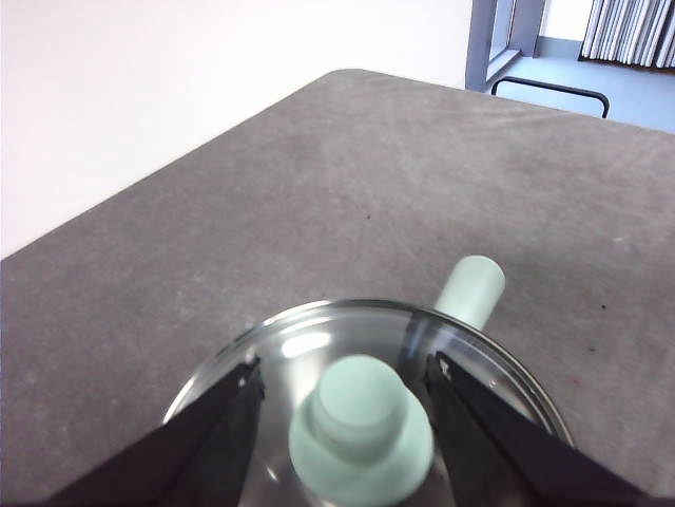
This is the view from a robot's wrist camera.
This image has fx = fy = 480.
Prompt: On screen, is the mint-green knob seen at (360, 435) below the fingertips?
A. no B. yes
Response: B

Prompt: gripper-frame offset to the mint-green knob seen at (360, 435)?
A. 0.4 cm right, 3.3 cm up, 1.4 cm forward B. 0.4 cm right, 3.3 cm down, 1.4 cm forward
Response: B

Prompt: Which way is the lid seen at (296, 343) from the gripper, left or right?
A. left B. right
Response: A

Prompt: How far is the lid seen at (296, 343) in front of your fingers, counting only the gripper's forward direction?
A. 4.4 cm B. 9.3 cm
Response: B

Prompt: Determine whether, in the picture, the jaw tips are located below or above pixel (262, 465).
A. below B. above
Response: B

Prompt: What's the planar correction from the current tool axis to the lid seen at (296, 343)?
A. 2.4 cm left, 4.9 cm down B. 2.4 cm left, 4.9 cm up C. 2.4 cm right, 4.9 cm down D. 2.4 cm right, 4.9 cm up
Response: A

